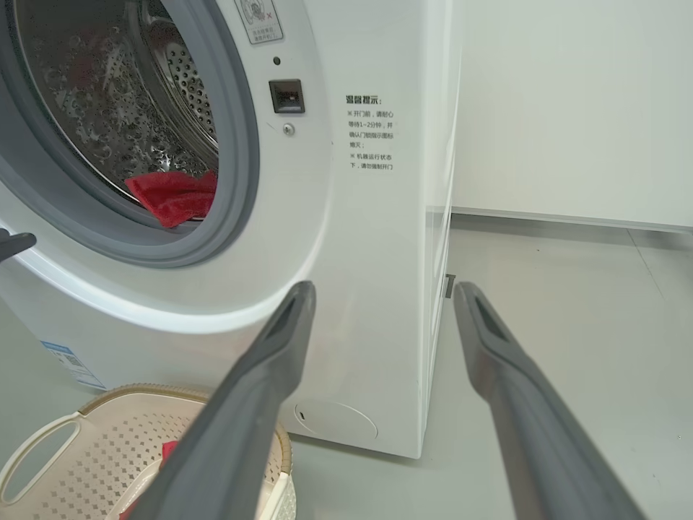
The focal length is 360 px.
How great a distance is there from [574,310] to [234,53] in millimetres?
701

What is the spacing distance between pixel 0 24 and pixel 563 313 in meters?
0.87

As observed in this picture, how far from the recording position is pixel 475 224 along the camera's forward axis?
0.92 m

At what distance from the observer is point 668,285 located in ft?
2.23

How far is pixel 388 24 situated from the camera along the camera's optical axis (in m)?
0.17

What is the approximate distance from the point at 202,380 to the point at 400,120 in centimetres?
40.1

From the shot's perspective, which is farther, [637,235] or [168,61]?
[637,235]

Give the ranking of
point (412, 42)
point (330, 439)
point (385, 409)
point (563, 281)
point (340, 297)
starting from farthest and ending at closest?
point (563, 281)
point (330, 439)
point (385, 409)
point (340, 297)
point (412, 42)

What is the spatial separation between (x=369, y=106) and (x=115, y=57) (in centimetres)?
54.6

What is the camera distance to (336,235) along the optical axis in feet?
0.85

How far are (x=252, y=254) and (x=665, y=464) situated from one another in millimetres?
578

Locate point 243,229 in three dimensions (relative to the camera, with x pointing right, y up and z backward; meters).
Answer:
(-0.088, 0.026, -0.309)

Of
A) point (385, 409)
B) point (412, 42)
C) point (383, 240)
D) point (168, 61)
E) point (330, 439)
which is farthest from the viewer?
point (168, 61)

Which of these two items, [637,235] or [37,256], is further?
[637,235]

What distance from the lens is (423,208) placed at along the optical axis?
231 millimetres

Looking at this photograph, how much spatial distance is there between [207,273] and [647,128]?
2.677 feet

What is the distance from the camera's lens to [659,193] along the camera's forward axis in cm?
69.9

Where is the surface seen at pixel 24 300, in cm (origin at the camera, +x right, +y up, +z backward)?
(-41.1, -5.1, -46.3)

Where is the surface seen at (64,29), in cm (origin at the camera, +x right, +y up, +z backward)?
(-34.7, 28.4, -43.5)

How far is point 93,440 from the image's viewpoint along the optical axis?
0.43 m

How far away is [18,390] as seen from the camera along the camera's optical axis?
0.64 meters

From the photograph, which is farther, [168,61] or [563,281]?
[563,281]

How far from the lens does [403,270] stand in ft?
0.86
